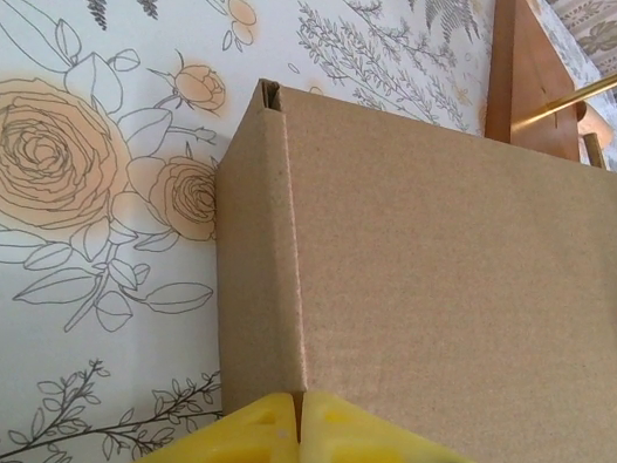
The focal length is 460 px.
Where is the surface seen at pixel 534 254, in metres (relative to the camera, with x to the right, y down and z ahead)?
(0.073, 0.008, 0.149)

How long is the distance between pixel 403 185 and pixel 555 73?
365 mm

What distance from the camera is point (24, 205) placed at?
0.103 meters

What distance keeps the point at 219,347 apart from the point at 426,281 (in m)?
0.060

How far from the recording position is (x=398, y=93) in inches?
9.55

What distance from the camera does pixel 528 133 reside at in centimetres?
31.8

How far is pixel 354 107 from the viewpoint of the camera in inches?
5.21

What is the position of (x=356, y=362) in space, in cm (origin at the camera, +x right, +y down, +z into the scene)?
(1.1, 3.0, 10.3)

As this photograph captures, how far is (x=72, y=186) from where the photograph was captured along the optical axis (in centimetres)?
11.2

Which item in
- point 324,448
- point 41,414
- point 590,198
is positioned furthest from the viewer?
point 590,198

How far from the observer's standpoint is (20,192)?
0.103 metres

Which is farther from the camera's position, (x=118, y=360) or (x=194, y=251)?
(x=194, y=251)

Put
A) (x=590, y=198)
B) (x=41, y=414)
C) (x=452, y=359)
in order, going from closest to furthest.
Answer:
(x=41, y=414), (x=452, y=359), (x=590, y=198)

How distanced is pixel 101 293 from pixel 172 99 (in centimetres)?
6.5

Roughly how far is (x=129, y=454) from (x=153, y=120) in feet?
0.296

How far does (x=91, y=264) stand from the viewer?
0.109m

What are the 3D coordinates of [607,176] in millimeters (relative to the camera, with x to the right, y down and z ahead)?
(124, -23, 194)

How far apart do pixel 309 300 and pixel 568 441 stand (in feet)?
0.293

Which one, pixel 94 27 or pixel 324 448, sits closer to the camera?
pixel 324 448

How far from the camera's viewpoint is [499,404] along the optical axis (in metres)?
0.120

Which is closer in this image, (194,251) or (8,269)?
(8,269)

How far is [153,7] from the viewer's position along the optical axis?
146 mm
